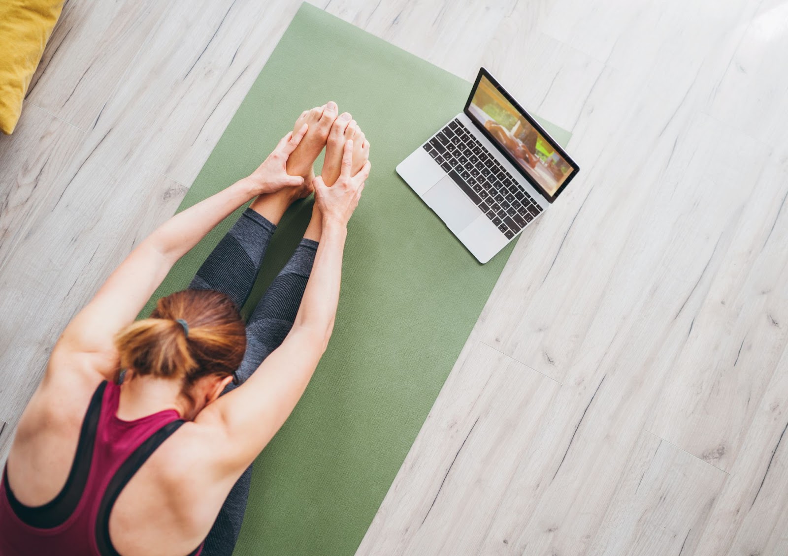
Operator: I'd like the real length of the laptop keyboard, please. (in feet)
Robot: Around 0.9ft.
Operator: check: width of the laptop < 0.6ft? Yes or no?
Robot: No.
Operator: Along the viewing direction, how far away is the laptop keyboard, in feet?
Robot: Around 4.9ft.
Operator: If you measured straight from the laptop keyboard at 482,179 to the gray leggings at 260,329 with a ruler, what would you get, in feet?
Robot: Around 1.8ft.
